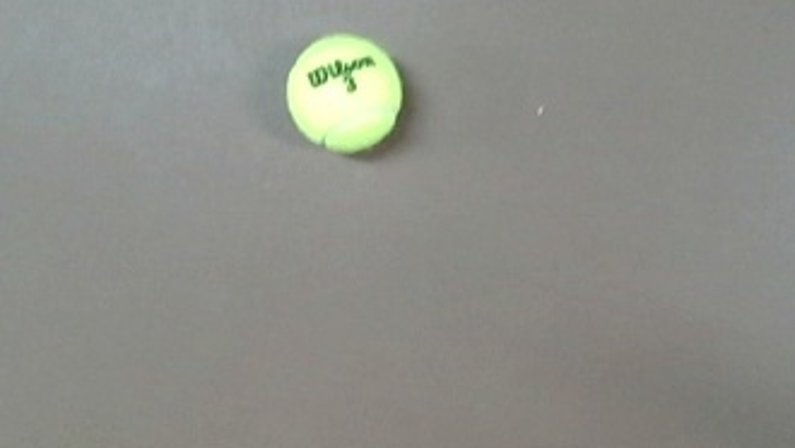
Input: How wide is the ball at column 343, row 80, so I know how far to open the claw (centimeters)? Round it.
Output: I'd put it at 7 centimeters.
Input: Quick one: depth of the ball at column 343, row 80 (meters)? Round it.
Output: About 0.54 meters from the camera.
